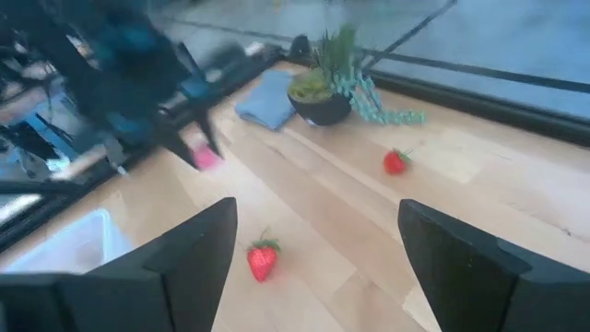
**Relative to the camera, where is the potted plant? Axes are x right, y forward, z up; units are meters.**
0.035, 0.424, 0.088

